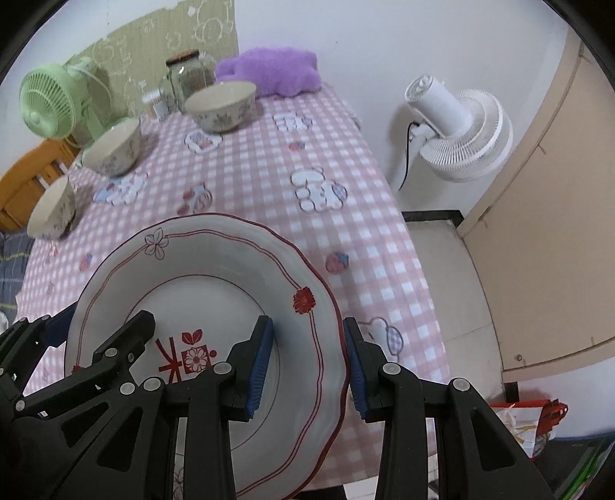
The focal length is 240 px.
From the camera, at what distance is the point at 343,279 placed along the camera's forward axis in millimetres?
233

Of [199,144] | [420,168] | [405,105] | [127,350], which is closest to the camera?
[127,350]

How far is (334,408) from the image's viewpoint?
0.286 ft

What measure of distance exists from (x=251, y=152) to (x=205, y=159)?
0.073 metres

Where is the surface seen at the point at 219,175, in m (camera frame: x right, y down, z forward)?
(-0.119, -0.121, 0.297)

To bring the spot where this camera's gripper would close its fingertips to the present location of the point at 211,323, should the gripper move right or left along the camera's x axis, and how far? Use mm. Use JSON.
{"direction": "left", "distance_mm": 57}

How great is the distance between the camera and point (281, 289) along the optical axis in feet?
0.395

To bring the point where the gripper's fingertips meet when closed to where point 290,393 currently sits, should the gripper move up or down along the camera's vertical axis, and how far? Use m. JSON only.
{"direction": "down", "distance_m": 0.029}

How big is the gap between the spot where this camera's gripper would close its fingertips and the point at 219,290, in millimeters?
58

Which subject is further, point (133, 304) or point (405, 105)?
point (405, 105)

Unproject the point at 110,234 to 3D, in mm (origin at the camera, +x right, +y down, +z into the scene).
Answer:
(-281, -42, 255)

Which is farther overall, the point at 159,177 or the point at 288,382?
the point at 159,177

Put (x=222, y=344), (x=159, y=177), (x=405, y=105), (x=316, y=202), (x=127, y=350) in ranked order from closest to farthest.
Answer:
(x=127, y=350)
(x=222, y=344)
(x=316, y=202)
(x=159, y=177)
(x=405, y=105)

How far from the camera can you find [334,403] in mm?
88

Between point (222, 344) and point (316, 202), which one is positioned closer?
point (222, 344)

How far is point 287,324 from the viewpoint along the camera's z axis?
117mm

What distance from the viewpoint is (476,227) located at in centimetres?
99.4

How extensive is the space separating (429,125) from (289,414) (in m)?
0.615

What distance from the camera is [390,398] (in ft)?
0.222

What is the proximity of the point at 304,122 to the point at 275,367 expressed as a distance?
38.5 cm

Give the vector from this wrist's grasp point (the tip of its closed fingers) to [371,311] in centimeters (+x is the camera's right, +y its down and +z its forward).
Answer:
(6.2, 0.9, 8.9)

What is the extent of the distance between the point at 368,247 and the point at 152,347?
0.221m

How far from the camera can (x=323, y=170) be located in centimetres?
30.2

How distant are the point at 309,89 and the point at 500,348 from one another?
4.452 feet

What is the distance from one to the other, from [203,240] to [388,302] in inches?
6.91

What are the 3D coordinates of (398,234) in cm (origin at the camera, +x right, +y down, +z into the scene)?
(10.7, -3.4, 25.8)

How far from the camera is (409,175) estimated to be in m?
0.848
